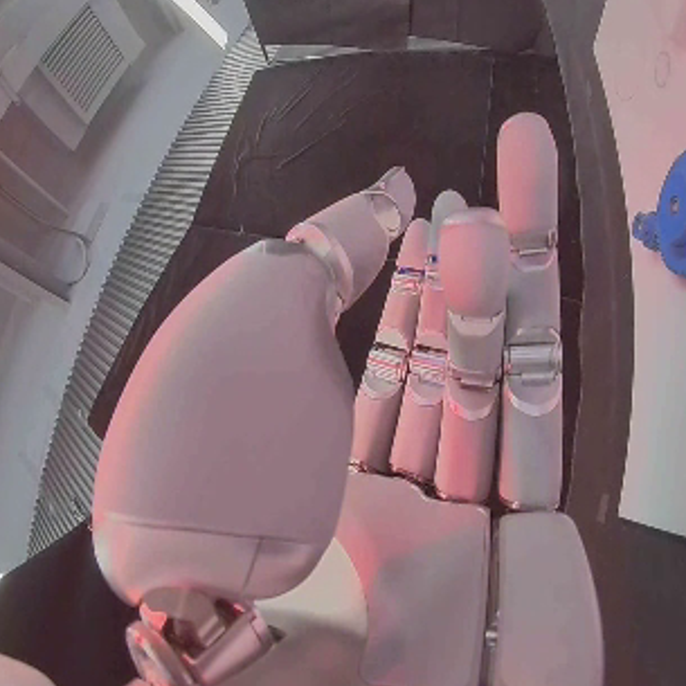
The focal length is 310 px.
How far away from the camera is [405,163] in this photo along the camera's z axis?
2.822 ft

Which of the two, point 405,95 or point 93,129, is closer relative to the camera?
point 405,95

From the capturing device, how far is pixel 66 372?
3.906 feet

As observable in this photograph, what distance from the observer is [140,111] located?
4.568ft

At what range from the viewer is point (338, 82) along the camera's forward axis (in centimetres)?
103.0

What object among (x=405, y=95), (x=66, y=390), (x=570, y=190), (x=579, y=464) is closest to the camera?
(x=579, y=464)

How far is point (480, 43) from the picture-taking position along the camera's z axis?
890 mm

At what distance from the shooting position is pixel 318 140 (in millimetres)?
985

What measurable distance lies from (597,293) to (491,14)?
1.094 meters

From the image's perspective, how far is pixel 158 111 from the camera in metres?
1.425

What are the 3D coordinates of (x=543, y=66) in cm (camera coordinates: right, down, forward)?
(79.7, -82.6, 82.8)

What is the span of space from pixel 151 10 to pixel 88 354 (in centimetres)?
199.7

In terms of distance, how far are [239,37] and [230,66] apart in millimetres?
313

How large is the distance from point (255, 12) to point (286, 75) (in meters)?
0.290

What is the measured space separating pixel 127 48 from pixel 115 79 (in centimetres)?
21.4

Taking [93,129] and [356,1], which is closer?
[356,1]

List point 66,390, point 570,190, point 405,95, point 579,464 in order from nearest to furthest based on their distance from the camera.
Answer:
point 579,464 < point 570,190 < point 405,95 < point 66,390

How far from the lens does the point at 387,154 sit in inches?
35.34

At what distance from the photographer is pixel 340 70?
104.3 centimetres

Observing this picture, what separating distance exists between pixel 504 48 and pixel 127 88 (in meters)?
2.141

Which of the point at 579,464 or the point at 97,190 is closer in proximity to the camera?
the point at 579,464

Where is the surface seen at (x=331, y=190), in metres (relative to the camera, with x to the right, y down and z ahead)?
(-0.035, -0.395, 0.927)

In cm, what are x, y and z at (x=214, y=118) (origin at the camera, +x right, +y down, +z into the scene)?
(-69.9, -96.7, 136.8)
